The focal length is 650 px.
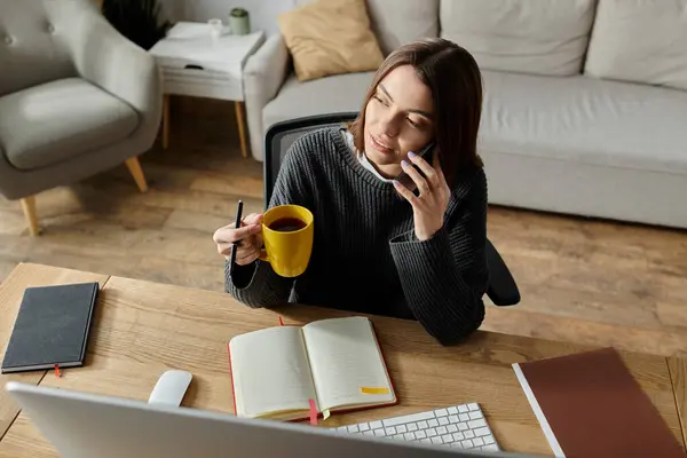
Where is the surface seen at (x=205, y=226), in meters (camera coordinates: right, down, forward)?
(-0.55, -0.01, 2.59)

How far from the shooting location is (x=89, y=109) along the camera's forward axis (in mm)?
2428

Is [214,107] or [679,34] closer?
[679,34]

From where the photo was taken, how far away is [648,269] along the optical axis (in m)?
2.45

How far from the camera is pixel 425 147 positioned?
43.4 inches

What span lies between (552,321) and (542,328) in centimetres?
5

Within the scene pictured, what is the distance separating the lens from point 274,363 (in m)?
1.09

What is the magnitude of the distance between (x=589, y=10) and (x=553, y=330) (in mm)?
1343

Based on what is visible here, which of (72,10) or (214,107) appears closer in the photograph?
(72,10)

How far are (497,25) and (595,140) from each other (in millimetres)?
669

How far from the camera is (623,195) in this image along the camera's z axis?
8.20 ft

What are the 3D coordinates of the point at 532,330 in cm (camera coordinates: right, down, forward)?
(64, 34, 219)

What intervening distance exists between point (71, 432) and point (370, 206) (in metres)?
0.72

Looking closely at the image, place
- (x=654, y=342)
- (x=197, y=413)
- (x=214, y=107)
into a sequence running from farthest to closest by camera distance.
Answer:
(x=214, y=107) → (x=654, y=342) → (x=197, y=413)

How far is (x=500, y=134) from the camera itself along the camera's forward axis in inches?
95.8

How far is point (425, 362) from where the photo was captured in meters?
1.14

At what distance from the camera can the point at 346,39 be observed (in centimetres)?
274

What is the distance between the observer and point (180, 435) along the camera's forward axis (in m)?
0.62

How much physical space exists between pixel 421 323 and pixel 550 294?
1.29 metres

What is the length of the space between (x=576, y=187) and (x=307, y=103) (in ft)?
3.61

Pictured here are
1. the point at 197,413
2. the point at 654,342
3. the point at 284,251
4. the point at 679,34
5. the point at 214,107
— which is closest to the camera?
the point at 197,413

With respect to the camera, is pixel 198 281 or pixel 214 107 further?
pixel 214 107

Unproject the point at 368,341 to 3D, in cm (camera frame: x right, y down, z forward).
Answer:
(4, 20, 115)
